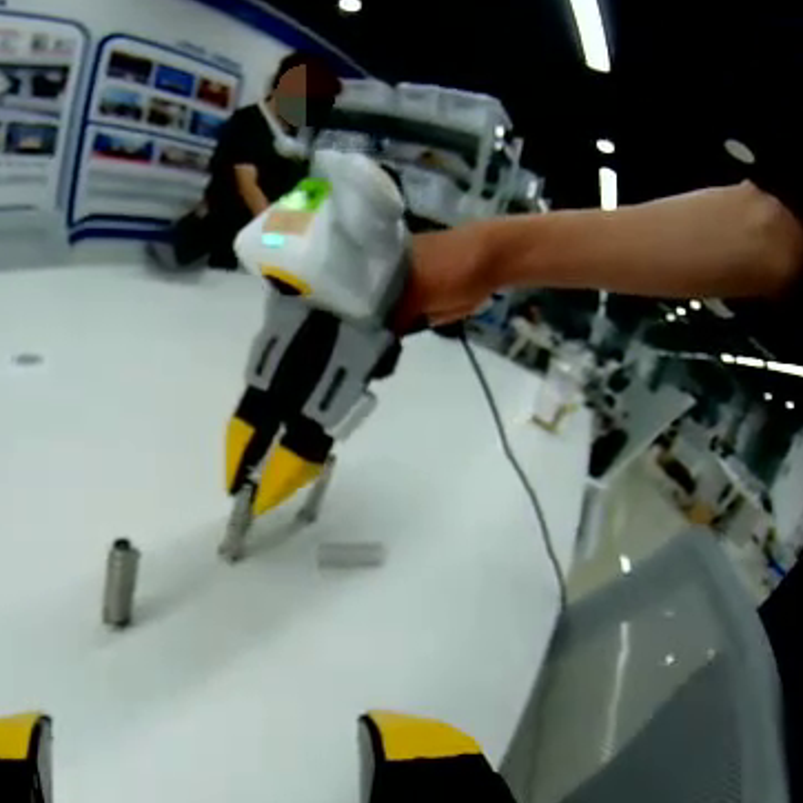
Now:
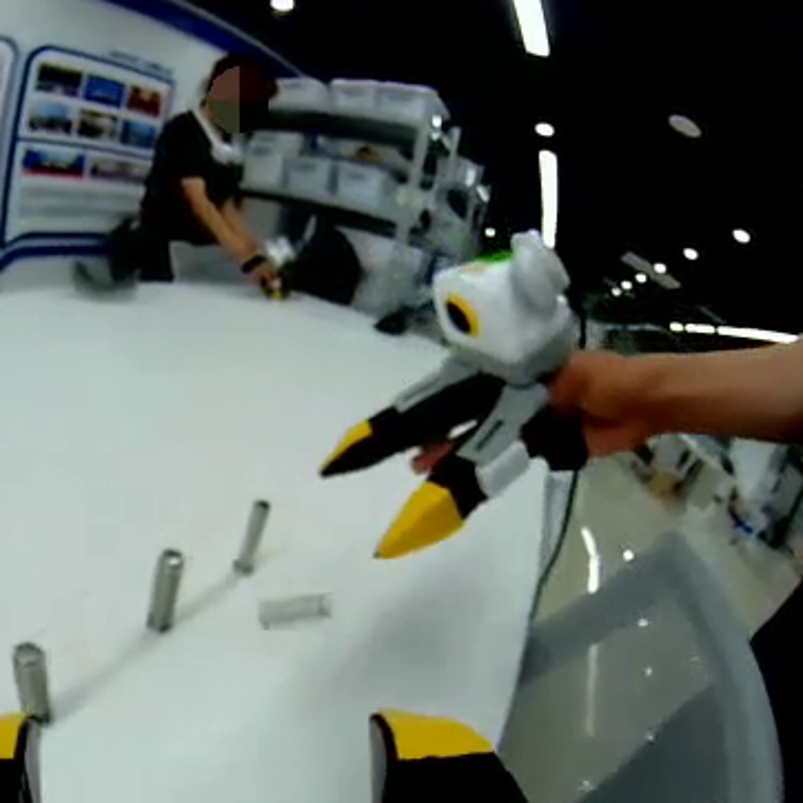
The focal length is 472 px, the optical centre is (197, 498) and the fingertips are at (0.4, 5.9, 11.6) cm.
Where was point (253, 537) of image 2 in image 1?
[318, 492]
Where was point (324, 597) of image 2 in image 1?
[379, 545]
